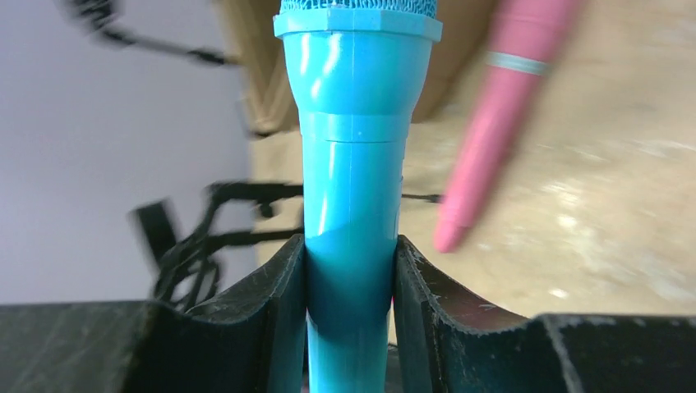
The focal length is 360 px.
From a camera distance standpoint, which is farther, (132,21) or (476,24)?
(132,21)

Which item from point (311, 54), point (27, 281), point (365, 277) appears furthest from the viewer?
point (27, 281)

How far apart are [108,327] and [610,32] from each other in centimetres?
30.3

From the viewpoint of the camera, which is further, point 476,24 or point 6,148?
point 6,148

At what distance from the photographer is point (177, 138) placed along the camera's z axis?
2.640 ft

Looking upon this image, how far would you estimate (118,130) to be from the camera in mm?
745

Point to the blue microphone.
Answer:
(352, 148)

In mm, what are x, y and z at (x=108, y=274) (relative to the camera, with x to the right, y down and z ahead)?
(-471, 153, 701)

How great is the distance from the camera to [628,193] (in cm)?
22.4

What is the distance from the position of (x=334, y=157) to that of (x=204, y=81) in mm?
862

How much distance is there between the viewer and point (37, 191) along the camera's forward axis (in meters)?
0.659

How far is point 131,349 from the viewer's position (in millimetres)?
32

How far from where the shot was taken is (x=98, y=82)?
737 mm

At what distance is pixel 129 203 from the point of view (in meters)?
0.738

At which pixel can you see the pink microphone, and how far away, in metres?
(501, 106), 0.263 metres

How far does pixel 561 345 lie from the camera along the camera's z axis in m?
0.034

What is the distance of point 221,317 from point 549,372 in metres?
0.056

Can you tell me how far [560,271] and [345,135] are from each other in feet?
0.773

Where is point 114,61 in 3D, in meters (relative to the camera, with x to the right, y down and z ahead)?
(-0.492, -0.284, 0.758)
